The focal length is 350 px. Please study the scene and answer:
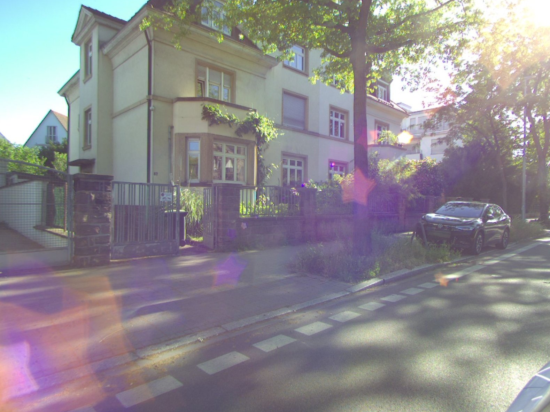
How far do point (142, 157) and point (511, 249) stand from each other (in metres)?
13.8

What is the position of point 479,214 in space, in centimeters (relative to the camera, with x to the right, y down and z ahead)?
(657, 28, 1129)

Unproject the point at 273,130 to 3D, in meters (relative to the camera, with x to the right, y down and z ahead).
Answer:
(-0.09, -3.49, 16.61)

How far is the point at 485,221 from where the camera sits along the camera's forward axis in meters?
10.7

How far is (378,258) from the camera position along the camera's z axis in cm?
774

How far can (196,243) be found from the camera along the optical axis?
10805mm

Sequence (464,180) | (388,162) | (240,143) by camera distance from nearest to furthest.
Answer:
(240,143) < (388,162) < (464,180)

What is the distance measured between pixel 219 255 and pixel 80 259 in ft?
9.77

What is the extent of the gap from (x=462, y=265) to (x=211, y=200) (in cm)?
669

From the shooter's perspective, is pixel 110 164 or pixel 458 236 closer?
pixel 458 236

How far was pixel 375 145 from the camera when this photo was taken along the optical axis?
2317cm

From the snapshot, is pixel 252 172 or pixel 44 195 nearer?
pixel 44 195

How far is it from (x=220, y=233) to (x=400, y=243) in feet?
15.5

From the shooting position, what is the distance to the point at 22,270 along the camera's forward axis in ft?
21.1

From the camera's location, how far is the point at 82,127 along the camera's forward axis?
17174 mm

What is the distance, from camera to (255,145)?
15530 millimetres

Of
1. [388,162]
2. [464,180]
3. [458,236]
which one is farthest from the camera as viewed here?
[464,180]

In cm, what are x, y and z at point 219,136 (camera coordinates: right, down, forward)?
(-218, -266, 1361)

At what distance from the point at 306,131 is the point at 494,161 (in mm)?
18030

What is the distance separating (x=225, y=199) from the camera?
30.3 feet

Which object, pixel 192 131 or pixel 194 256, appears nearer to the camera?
pixel 194 256

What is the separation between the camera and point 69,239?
6.75 m

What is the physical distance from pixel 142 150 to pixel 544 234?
19.9m
